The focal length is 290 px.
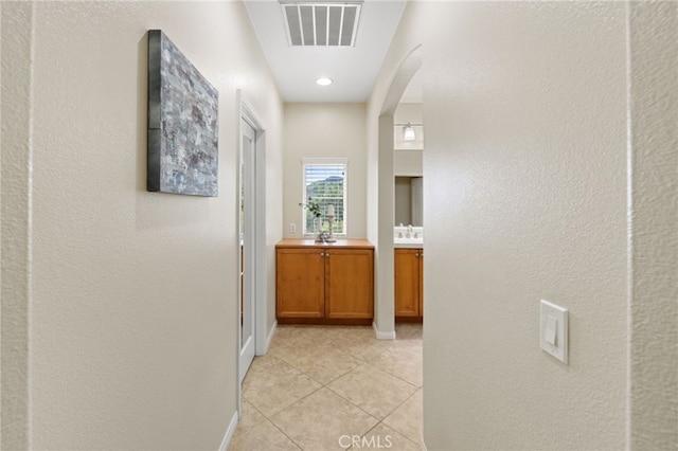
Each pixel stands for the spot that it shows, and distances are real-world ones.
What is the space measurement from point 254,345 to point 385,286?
4.58 ft

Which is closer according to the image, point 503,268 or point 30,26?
point 30,26

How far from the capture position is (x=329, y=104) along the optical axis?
3.90 m

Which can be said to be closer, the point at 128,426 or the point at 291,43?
the point at 128,426

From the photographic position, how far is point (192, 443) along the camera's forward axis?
1.24m

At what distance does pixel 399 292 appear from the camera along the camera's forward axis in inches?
136

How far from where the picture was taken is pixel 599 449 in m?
0.58

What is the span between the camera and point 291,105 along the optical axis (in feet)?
12.8

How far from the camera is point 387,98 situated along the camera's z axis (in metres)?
2.73

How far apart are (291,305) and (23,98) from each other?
3.08m

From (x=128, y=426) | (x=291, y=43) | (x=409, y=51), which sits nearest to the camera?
(x=128, y=426)

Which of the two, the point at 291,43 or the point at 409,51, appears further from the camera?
the point at 291,43

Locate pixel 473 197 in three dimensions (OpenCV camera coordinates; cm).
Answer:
(50, -10, 109)

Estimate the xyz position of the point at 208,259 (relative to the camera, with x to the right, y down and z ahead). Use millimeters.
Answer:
(-637, 168, 1434)

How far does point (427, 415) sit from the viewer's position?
1.61 m

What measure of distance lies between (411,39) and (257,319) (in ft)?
8.32

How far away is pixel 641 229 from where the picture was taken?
18.6 inches

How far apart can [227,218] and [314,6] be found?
1.57m

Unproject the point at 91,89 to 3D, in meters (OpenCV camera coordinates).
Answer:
(-0.59, -0.33, 0.71)

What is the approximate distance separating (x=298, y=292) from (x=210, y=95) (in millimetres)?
2473

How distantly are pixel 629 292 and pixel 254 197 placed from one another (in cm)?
257

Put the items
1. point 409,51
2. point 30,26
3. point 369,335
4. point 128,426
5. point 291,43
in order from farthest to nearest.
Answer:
point 369,335
point 291,43
point 409,51
point 128,426
point 30,26

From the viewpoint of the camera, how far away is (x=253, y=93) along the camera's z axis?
229cm
